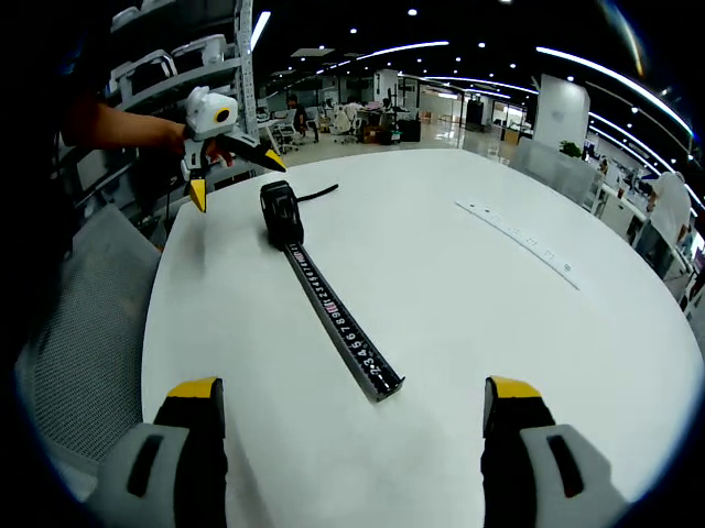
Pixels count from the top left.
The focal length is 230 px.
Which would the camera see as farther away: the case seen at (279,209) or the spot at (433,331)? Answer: For the case seen at (279,209) versus the spot at (433,331), the deeper object is the case seen at (279,209).
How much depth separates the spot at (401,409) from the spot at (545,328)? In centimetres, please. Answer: The distance from the camera to the spot at (545,328) minus the distance to the spot at (401,409) comes out to 4cm.
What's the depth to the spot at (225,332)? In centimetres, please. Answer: Looking through the camera, the spot at (225,332) is about 21cm away.
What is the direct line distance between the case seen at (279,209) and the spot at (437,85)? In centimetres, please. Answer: In the real scene, the case seen at (279,209) and the spot at (437,85) are separated by 705cm, point to point.
